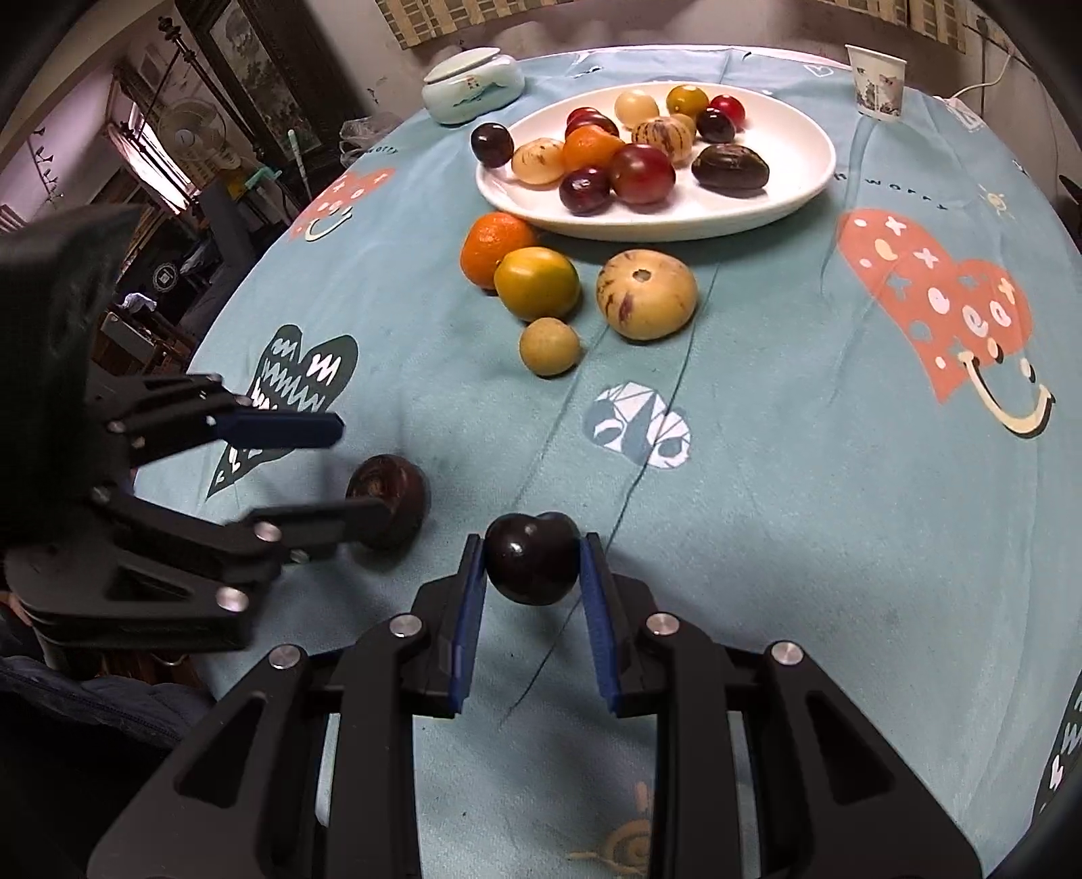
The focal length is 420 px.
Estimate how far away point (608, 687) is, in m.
0.070
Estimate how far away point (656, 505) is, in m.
0.151
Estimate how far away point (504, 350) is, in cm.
20.5
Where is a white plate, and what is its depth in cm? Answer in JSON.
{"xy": [798, 151], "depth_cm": 19.2}
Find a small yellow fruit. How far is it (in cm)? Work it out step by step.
Position in the image: (550, 349)
Edges: (532, 322), (565, 371)
Span in pixels = √((565 − 532)² + (371 − 322)²) = 59 px
Real span ≈ 2.6 cm
Distance = focal length × real span / span in pixels = 420 × 2.6 / 59 = 18.5 cm
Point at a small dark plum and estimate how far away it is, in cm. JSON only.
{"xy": [583, 191], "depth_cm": 21.1}
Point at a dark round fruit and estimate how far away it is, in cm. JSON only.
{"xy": [531, 554], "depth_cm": 11.4}
